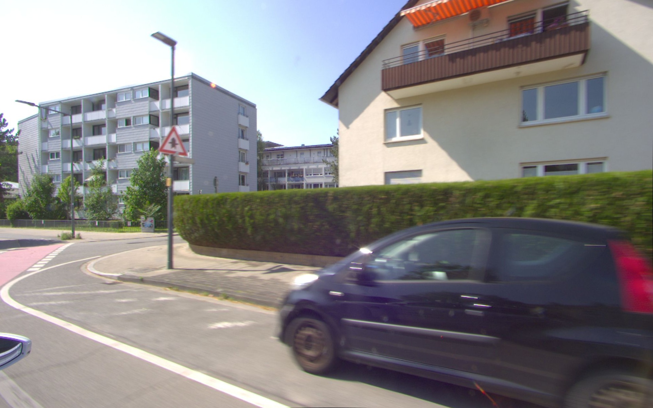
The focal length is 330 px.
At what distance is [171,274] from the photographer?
8035 millimetres

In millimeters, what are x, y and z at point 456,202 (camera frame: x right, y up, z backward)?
(2523, 137, -6498)

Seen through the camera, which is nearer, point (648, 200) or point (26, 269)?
point (648, 200)

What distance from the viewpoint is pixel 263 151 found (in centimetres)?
6513

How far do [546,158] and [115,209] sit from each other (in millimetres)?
34067

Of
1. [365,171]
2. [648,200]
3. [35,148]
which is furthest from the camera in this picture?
[35,148]

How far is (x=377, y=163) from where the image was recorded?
15591 mm

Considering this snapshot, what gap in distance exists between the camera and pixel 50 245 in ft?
50.8

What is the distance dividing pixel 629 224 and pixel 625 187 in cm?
55

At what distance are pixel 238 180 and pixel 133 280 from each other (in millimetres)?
32266

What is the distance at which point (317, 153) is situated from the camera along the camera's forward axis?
67.4 meters

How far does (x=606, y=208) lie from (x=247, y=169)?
37925 millimetres

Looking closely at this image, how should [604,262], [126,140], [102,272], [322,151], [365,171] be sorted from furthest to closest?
[322,151] > [126,140] > [365,171] > [102,272] > [604,262]

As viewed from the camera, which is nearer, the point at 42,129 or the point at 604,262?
the point at 604,262

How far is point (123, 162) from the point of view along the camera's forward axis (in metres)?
36.2

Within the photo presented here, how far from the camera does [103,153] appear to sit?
39173 millimetres

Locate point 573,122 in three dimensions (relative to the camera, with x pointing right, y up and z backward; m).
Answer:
(8.59, 2.93, -11.65)

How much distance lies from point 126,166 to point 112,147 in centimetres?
350

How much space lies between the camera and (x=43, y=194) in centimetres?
3318

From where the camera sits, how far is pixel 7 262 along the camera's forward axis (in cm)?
1014

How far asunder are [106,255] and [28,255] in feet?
7.89

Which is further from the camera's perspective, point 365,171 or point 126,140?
point 126,140

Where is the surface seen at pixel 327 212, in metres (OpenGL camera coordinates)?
(0.02, -0.05, -8.03)
